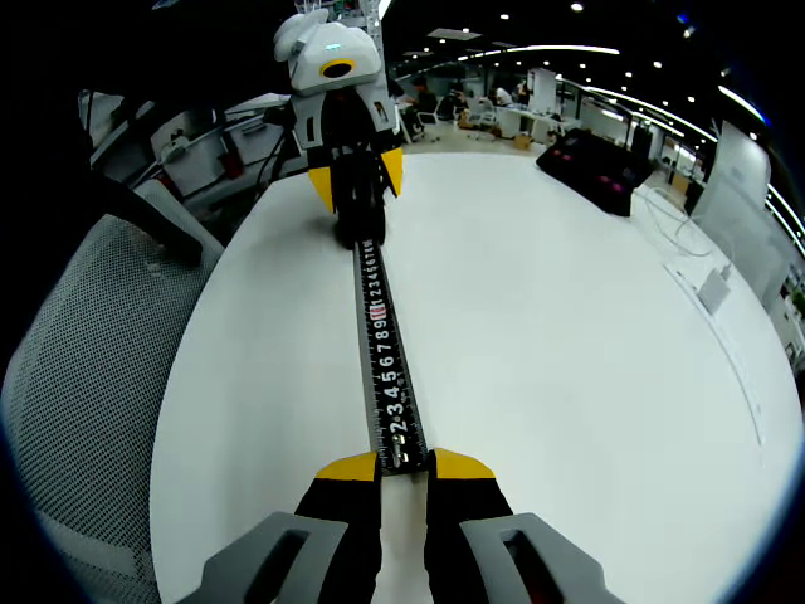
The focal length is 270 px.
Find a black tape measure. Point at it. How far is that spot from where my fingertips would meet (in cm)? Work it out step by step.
Where the fingertips would meet: at (413, 442), depth ≈ 12.5 cm
Black tape measure: at (398, 428), depth ≈ 12.6 cm
Forward = object depth - fingertip depth = 12.6 - 12.5 = 0.1 cm
Right of the fingertips ≈ -0.8 cm
Down from the fingertips ≈ -0.8 cm
Distance = sqrt(forward^2 + right^2 + down^2) = sqrt(0.1^2 + (-0.8)^2 + (-0.8)^2) = 1.1 cm
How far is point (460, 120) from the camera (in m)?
3.60
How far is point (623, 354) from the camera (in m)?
0.15
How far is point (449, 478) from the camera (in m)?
0.08
